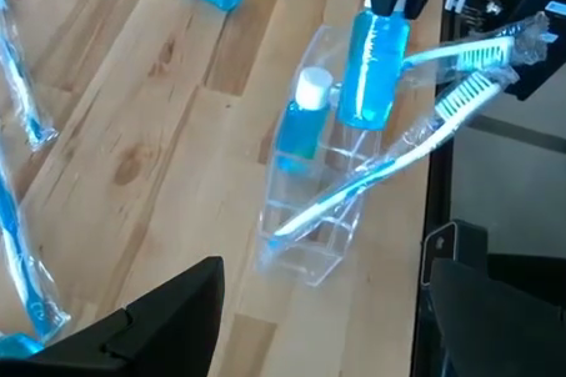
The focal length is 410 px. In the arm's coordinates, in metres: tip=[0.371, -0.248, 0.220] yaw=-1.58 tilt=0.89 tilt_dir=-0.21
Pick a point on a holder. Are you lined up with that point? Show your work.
Holder: pixel (322, 251)
Where the gripper would land if lowered straight down: (233, 376)
Offset right in the image ≈ 0.065 m
Offset up in the image ≈ 0.096 m
Image right, in the arm's axes = (cos(yaw), sin(yaw)) = (cos(-1.58), sin(-1.58)) = (-0.009, -1.000)
Image up, in the arm's axes = (-sin(yaw), cos(yaw)) = (1.000, -0.009)
Move = offset right · image right + offset up · image up = 0.065 · (-0.009, -1.000) + 0.096 · (1.000, -0.009) = (0.095, -0.066) m
Goal = tip + move = (0.371, -0.248) + (0.095, -0.066) = (0.466, -0.314) m
Distance to move = √(0.095² + (-0.066)²) = 0.116 m
Lined up (within 0.02 m)? 0.116 ≥ 0.02, so no
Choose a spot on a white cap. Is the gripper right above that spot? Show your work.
White cap: pixel (312, 89)
Where the gripper would land if lowered straight down: (233, 376)
Offset right in the image ≈ 0.025 m
Offset up in the image ≈ 0.153 m
Image right, in the arm's axes = (cos(yaw), sin(yaw)) = (cos(-1.58), sin(-1.58)) = (-0.009, -1.000)
Image up, in the arm's axes = (-sin(yaw), cos(yaw)) = (1.000, -0.009)
Move = offset right · image right + offset up · image up = 0.025 · (-0.009, -1.000) + 0.153 · (1.000, -0.009) = (0.153, -0.026) m
Goal = tip + move = (0.371, -0.248) + (0.153, -0.026) = (0.524, -0.274) m
Distance to move = √(0.153² + (-0.026)²) = 0.155 m
Lined up (within 0.02 m)? 0.155 ≥ 0.02, so no
